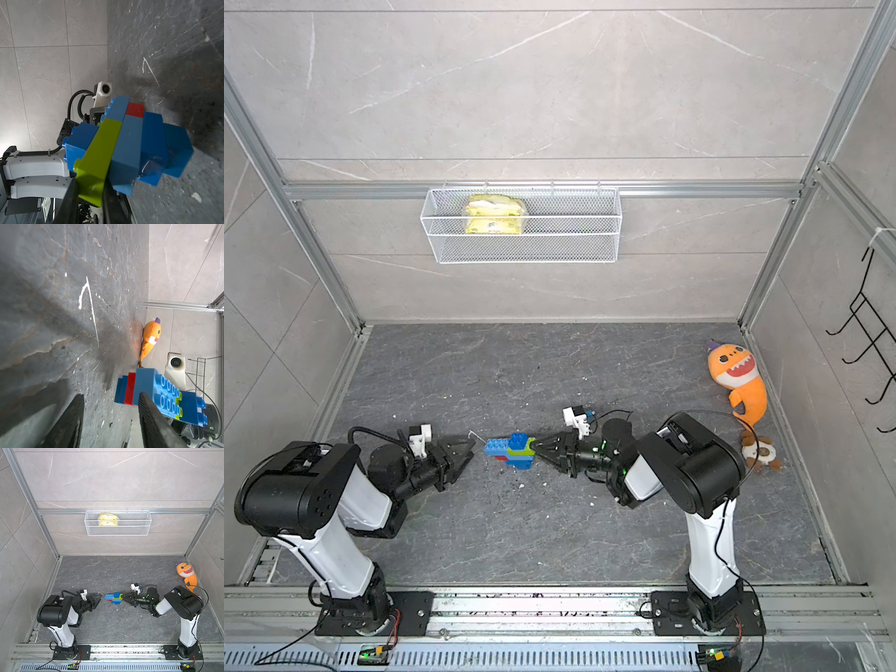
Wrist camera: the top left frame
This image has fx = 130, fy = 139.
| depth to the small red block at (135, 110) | 14cm |
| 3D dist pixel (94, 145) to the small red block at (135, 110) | 7cm |
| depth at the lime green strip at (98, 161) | 8cm |
